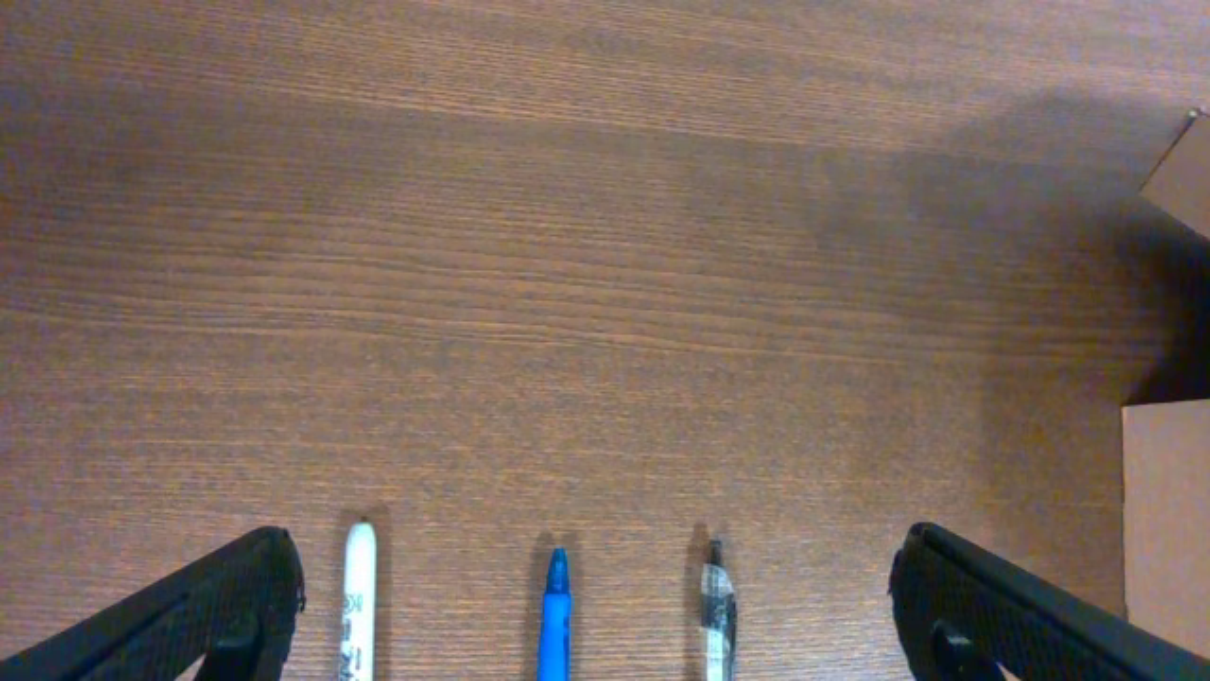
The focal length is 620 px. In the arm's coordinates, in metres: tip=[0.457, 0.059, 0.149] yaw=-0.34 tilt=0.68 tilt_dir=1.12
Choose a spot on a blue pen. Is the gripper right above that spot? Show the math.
Blue pen: at (554, 615)
Spot straight below the gripper: (568, 510)
Offset right in the picture ≈ -0.005 m
Offset up in the picture ≈ -0.038 m
Picture right, in the arm's axes = (cos(yaw), sin(yaw)) = (cos(-0.34), sin(-0.34)) = (0.943, -0.333)
Picture up, in the arm's axes = (-sin(yaw), cos(yaw)) = (0.333, 0.943)
Move = offset right × picture right + offset up × picture up = -0.005 × (0.943, -0.333) + (-0.038) × (0.333, 0.943) = (-0.017, -0.034) m
Goal = tip + move = (0.457, 0.059) + (-0.017, -0.034) = (0.440, 0.025) m
Distance to move = √((-0.017)² + (-0.034)²) = 0.038 m
Lined up (within 0.02 m)? 0.038 ≥ 0.02, so no
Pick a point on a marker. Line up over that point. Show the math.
Marker: at (356, 606)
Spot straight below the gripper: (568, 510)
Offset right in the picture ≈ -0.078 m
Offset up in the picture ≈ -0.034 m
Picture right, in the arm's axes = (cos(yaw), sin(yaw)) = (cos(-0.34), sin(-0.34)) = (0.943, -0.333)
Picture up, in the arm's axes = (-sin(yaw), cos(yaw)) = (0.333, 0.943)
Move = offset right × picture right + offset up × picture up = -0.078 × (0.943, -0.333) + (-0.034) × (0.333, 0.943) = (-0.085, -0.006) m
Goal = tip + move = (0.457, 0.059) + (-0.085, -0.006) = (0.372, 0.053) m
Distance to move = √((-0.085)² + (-0.006)²) = 0.085 m
Lined up before moving (within 0.02 m)? 0.085 ≥ 0.02, so no
